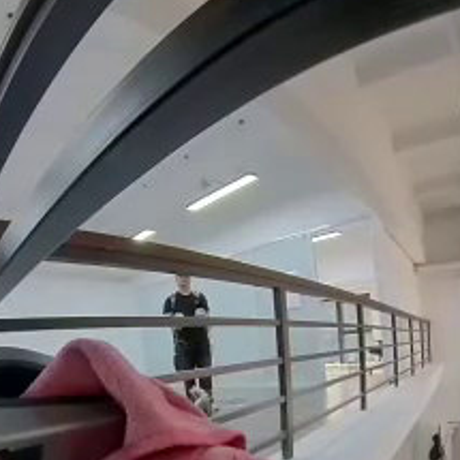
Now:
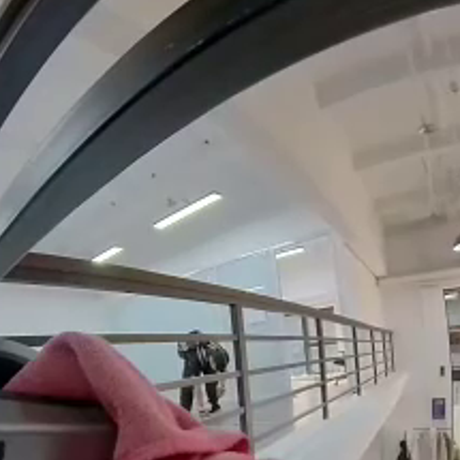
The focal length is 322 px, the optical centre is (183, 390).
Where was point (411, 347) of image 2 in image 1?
[449, 338]
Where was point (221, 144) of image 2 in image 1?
[256, 124]
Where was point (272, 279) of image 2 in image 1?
[308, 263]
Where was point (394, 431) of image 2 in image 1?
[429, 424]
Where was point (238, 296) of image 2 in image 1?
[280, 279]
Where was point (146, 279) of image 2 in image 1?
[187, 258]
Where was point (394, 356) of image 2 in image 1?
[432, 346]
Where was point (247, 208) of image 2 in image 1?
[283, 190]
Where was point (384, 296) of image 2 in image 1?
[422, 284]
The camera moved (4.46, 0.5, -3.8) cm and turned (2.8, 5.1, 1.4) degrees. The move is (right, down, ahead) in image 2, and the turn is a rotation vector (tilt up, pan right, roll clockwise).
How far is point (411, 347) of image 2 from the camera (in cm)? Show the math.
Match in image 1: (449, 338)
Lens distortion: too large to triangulate
Depth ≈ 568.5 cm
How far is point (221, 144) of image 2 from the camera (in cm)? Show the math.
Match in image 1: (256, 124)
Lens distortion: too large to triangulate
Depth ≈ 350.9 cm
